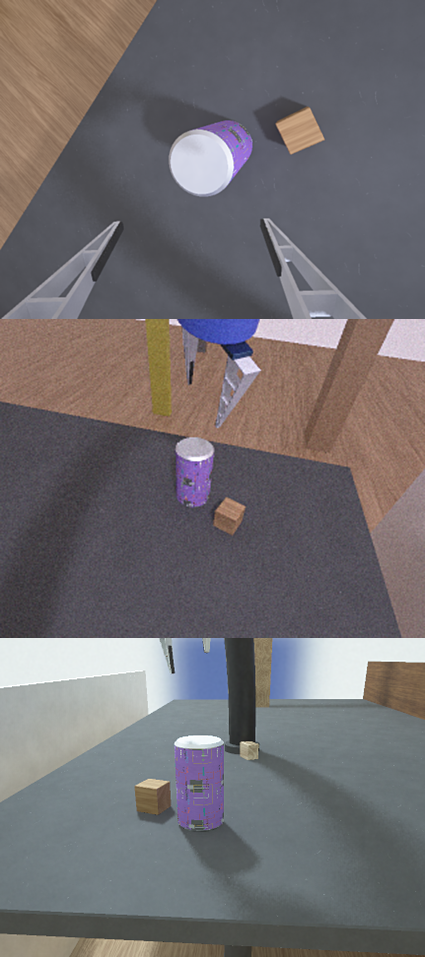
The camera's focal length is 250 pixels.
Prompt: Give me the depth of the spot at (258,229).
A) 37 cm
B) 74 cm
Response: A

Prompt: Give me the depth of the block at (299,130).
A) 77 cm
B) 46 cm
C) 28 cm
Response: C

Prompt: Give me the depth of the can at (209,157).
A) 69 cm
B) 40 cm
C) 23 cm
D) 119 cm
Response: C

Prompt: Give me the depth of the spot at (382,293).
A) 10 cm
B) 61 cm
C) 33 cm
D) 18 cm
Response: C

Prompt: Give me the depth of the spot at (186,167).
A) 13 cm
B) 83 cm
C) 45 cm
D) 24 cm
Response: D

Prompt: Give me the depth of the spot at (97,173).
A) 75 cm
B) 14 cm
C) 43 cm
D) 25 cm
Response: C

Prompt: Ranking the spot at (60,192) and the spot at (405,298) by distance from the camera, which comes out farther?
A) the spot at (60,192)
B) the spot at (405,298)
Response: A

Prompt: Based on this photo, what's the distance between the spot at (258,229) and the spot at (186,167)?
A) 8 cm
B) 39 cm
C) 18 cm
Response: C

